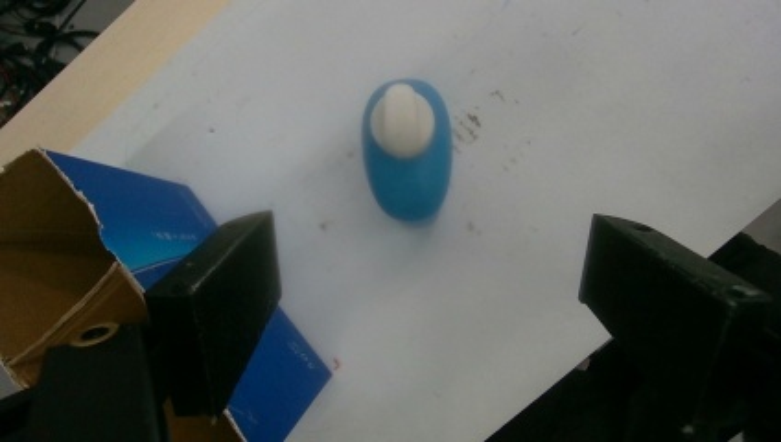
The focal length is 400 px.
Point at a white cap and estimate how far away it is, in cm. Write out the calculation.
Pixel: (402, 115)
Edge pixels: (378, 102), (427, 144)
Apparent size = √((427 - 378)² + (144 - 102)²) = 65 px
True size ≈ 3.2 cm
Distance from the camera = focal length · true size / apparent size = 400 · 3.2 / 65 = 19.7 cm
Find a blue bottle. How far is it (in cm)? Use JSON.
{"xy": [407, 142], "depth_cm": 20.1}
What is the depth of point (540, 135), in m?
0.378
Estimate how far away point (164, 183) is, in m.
0.373
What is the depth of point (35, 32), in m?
1.338
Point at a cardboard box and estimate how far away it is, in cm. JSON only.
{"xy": [102, 225], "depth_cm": 25.1}
